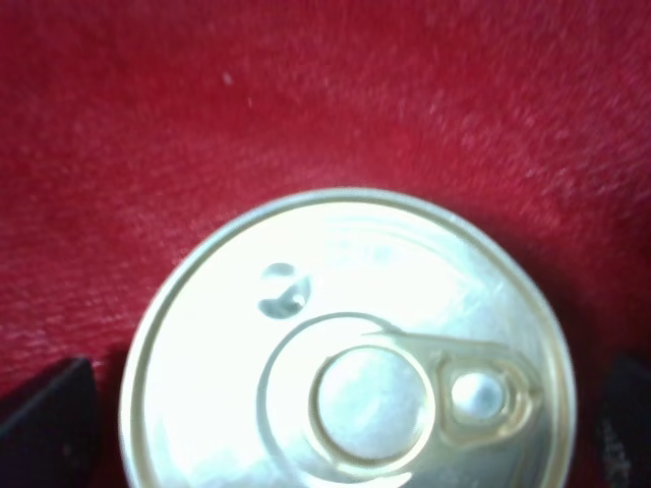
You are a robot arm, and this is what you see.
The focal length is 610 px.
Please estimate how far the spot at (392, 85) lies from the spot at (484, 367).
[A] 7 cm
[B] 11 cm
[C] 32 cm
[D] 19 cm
A

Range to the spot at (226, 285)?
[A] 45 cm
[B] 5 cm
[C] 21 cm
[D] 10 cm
D

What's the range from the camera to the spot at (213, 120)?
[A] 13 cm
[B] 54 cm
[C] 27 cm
A

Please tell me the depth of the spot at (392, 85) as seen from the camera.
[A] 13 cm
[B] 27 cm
A

